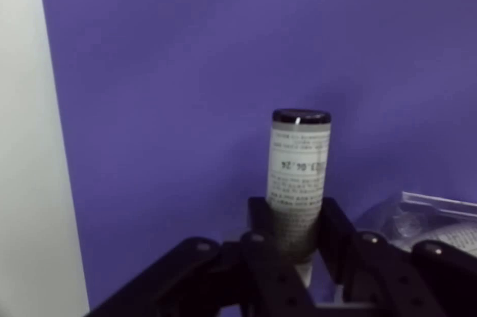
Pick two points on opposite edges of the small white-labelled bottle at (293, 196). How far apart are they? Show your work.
Physical size ≈ 2.3 cm
Edge pixels: (265, 194), (322, 199)
Size in pixels = √((322 − 265)² + (199 − 194)²) = 57 px
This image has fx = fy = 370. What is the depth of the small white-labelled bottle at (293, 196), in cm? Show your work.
Depth = focal length × physical size / size in pixels = 370 × 2.3 / 57 = 14.9 cm
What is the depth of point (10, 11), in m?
0.186
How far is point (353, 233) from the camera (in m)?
0.135
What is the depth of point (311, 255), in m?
0.162
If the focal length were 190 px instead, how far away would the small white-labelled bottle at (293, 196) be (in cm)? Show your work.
Depth = focal length × physical size / size in pixels = 190 × 2.3 / 57 = 7.7 cm
